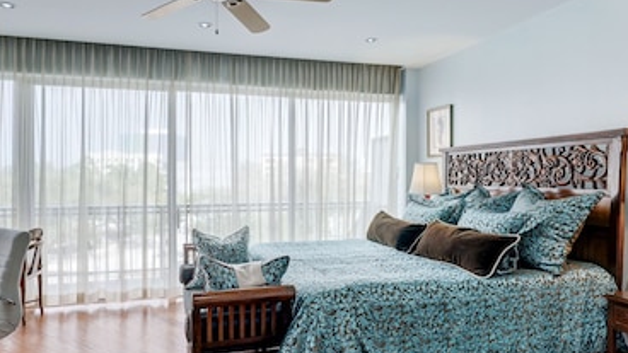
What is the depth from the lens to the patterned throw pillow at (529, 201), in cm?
354.1
